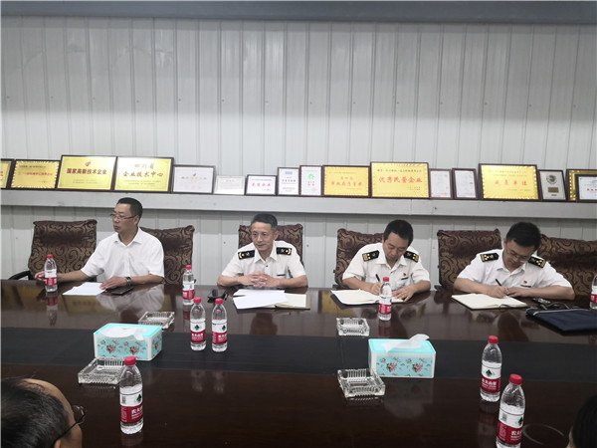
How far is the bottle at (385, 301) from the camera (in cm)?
254.7
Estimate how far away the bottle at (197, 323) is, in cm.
203.1
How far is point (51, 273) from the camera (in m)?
2.927
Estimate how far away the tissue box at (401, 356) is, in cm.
185.0
